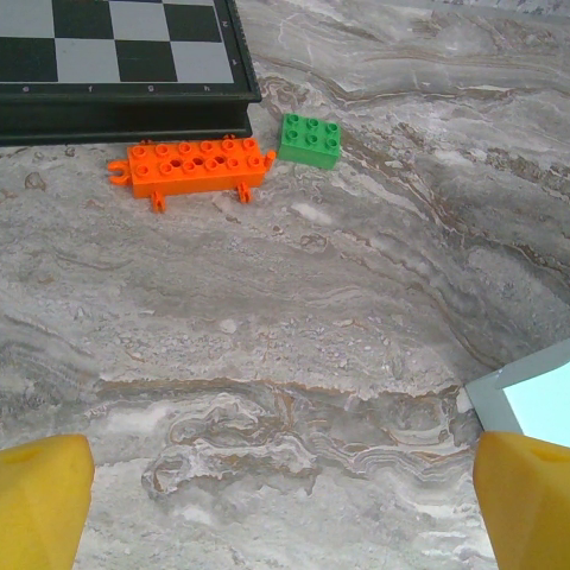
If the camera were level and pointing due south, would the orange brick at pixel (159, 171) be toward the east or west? east
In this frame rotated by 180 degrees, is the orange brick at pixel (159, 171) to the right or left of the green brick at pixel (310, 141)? right
